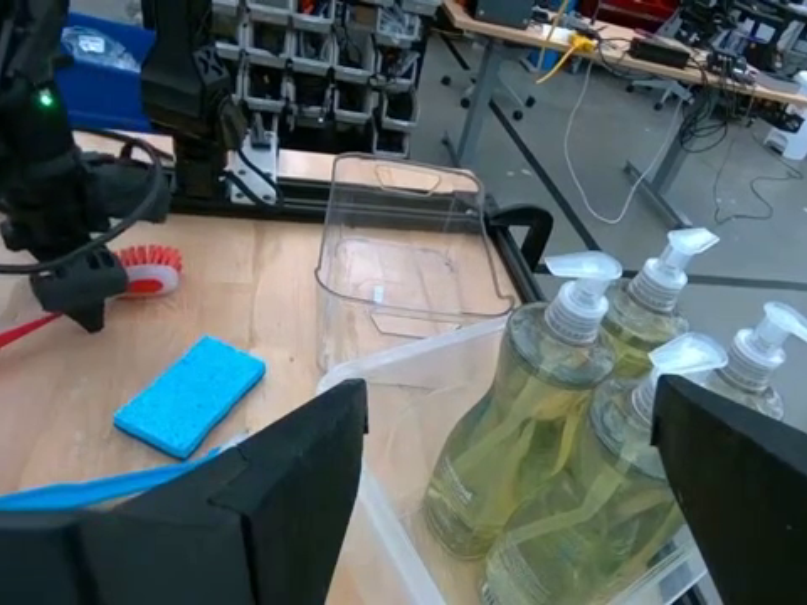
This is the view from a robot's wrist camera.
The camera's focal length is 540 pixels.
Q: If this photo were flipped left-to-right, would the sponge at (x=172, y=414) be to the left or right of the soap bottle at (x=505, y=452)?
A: right
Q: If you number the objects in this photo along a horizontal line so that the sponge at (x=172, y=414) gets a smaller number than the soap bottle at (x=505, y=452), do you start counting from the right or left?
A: left
